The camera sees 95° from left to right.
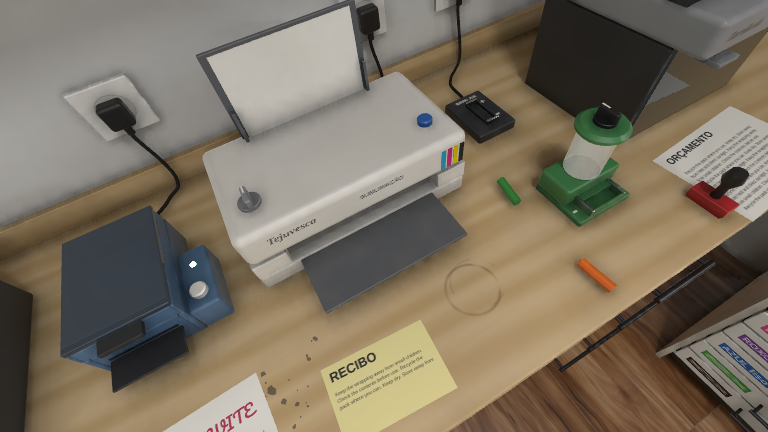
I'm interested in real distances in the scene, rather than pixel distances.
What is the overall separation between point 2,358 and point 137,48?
43.8 centimetres

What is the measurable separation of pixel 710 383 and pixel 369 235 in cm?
117.9

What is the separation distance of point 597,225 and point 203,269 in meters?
0.56

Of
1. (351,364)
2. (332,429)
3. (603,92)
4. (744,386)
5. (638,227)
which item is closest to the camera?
(332,429)

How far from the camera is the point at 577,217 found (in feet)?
1.68

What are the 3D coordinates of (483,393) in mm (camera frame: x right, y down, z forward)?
(114, 203, 406)

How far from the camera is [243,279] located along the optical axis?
523 millimetres

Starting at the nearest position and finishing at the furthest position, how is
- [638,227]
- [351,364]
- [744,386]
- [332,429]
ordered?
1. [332,429]
2. [351,364]
3. [638,227]
4. [744,386]

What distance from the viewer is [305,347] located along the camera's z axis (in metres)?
0.46

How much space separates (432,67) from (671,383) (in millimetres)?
1233

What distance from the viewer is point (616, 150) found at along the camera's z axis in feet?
1.94

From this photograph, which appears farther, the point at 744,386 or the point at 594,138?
the point at 744,386

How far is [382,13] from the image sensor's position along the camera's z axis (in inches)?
24.64

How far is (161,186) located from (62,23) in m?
0.27

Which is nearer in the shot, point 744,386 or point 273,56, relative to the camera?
point 273,56

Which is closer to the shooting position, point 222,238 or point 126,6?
point 126,6

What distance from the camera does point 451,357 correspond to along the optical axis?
432mm

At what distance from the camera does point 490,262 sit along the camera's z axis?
498 millimetres

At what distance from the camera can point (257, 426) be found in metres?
0.41

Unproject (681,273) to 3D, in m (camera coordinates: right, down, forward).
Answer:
(1.114, 0.215, 1.329)

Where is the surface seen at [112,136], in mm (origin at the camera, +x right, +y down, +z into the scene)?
(-420, -123, 549)

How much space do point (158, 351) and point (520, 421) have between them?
1089 mm

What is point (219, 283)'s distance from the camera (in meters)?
0.48
